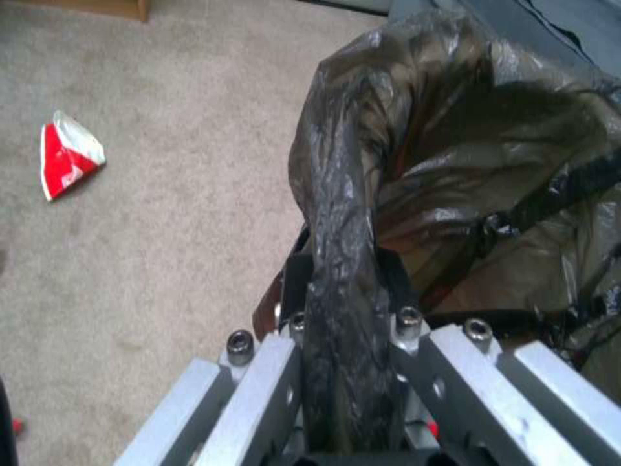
The camera is separated from pixel [124, 224] by 21.2 inches.
Relative to the camera, pixel [66, 272] sits at a depth of 18.7 inches.
By my estimate, pixel [416, 134] is 6.0 inches from the camera.
